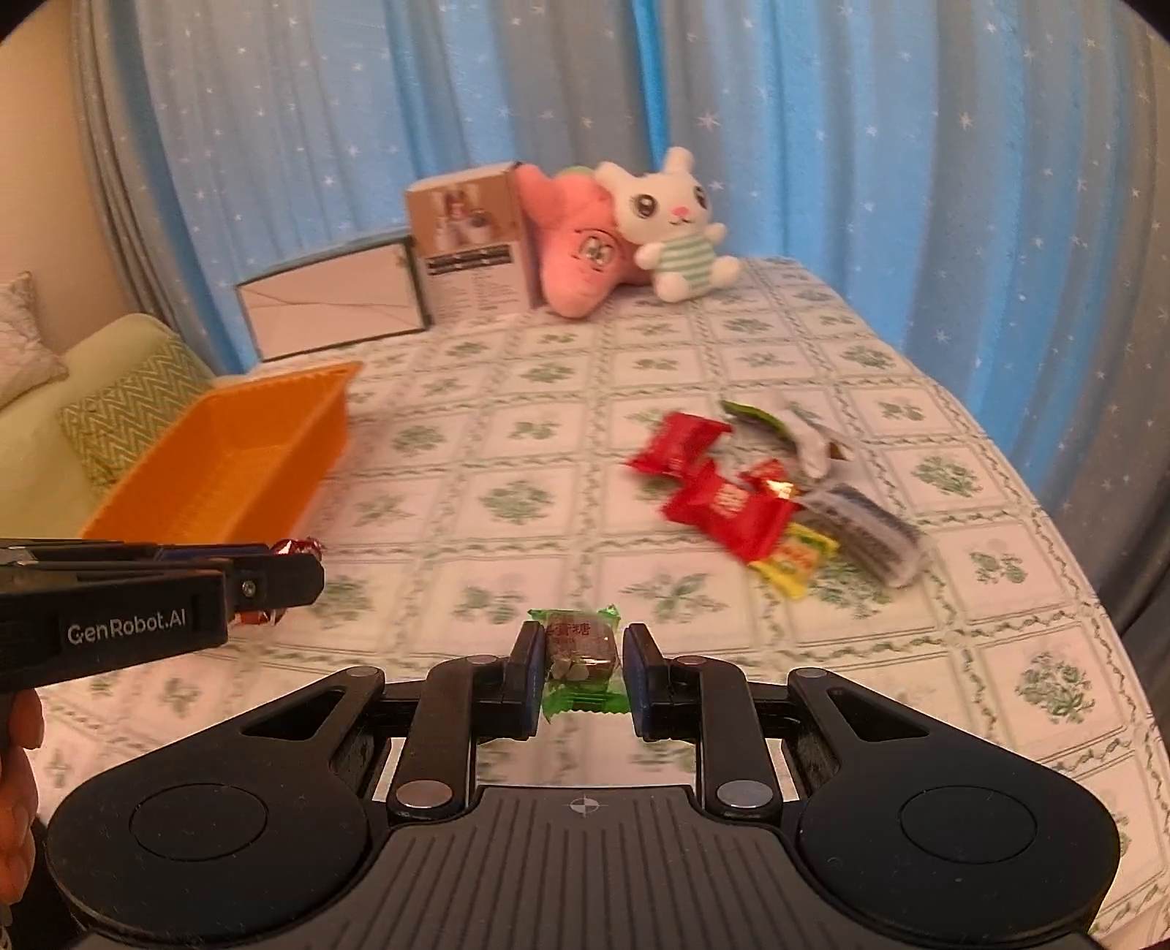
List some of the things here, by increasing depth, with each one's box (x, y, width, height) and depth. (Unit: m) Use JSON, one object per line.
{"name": "clear plastic snack package", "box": [529, 605, 101, 114], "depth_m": 0.131}
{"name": "clear plastic snack package", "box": [801, 482, 129, 107], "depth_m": 0.263}
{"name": "yellow candy packet", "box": [750, 522, 89, 77], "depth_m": 0.286}
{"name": "red candy packet", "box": [662, 460, 137, 103], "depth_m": 0.299}
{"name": "red candy packet", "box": [739, 458, 61, 40], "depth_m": 0.327}
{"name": "red candy packet", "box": [627, 412, 105, 67], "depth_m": 0.355}
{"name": "orange plastic bin", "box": [83, 362, 279, 182], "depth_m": 0.475}
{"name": "white bunny plush toy", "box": [595, 147, 146, 156], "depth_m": 0.551}
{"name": "pink plush toy", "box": [514, 164, 137, 155], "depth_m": 0.604}
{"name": "brown cardboard box", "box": [405, 162, 134, 161], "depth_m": 0.616}

